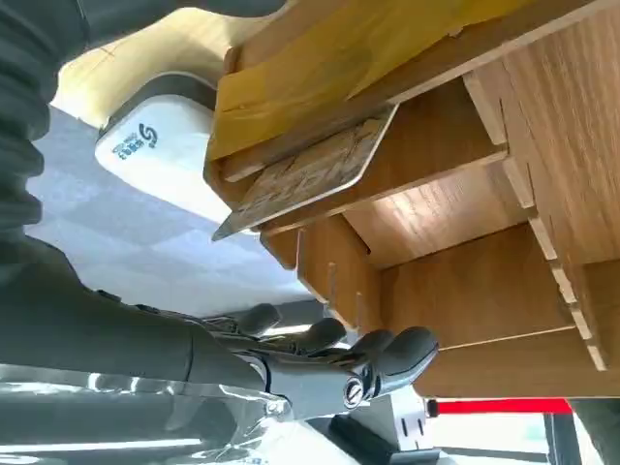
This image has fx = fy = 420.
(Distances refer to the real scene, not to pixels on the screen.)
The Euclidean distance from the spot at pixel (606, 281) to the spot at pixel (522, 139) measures 10.5 cm.
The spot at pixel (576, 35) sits 12.9 cm from the camera.
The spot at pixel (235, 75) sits 17.4 cm from the camera.
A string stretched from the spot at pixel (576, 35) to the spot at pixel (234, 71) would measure 12.7 cm.
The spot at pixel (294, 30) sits 16.2 cm from the camera.
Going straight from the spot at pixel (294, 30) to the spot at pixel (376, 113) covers 6.5 cm.
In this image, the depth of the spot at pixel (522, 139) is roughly 13.7 cm.
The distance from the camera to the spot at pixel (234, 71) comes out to 18.0 cm.
